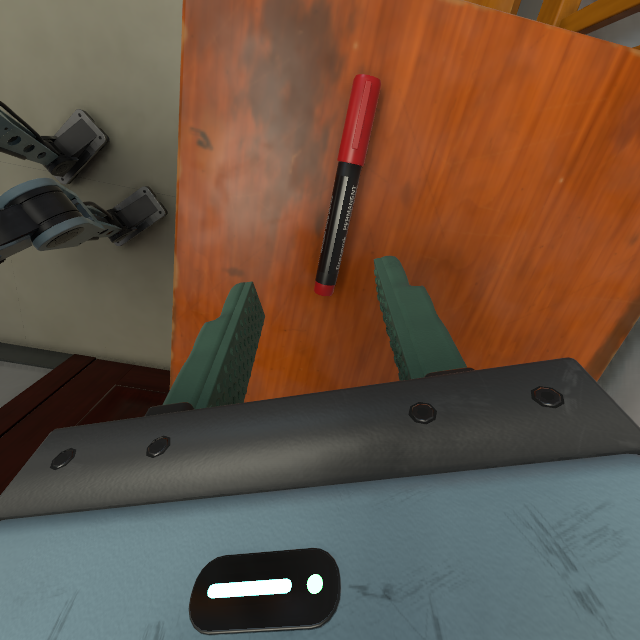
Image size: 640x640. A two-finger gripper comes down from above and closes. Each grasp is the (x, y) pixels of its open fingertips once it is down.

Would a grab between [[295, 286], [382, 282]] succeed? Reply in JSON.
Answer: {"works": false, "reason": "off_balance"}

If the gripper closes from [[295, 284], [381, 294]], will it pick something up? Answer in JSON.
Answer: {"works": false, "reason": "off_balance"}

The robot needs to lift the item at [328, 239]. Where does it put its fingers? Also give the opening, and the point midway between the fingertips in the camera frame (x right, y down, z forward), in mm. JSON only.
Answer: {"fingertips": [[315, 192], [368, 204]], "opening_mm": 38, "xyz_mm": [16, -85, 232]}

